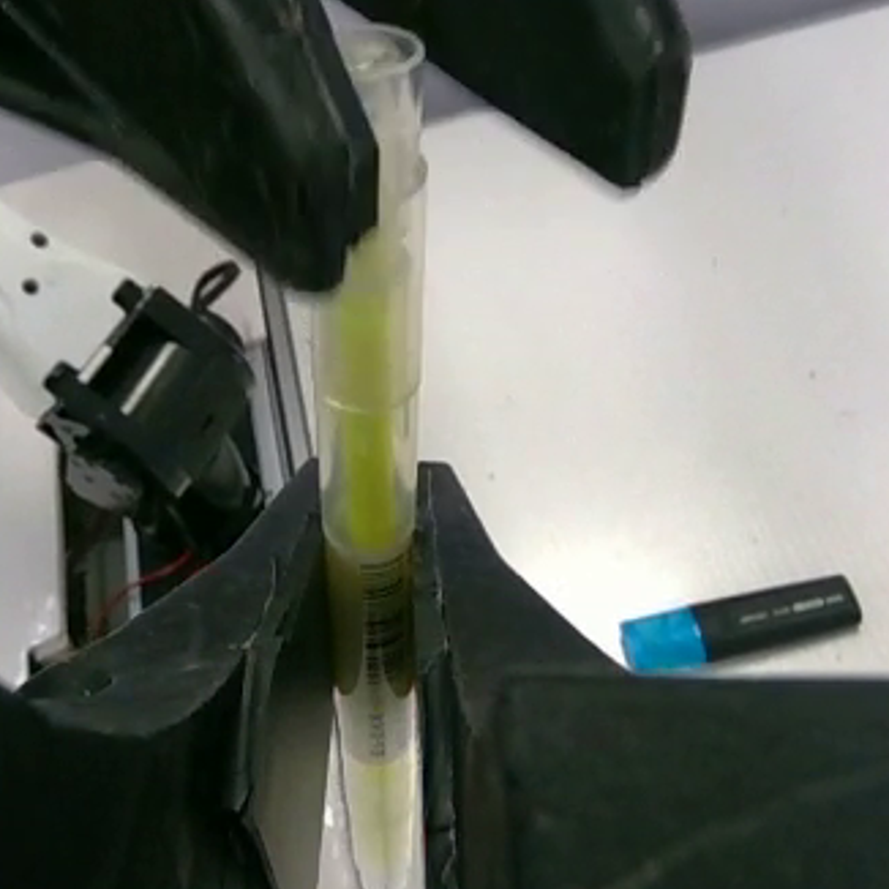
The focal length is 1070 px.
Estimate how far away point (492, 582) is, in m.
0.098
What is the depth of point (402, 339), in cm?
9.8
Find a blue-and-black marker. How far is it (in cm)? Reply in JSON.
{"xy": [773, 617], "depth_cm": 47.3}
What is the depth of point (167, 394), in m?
0.447
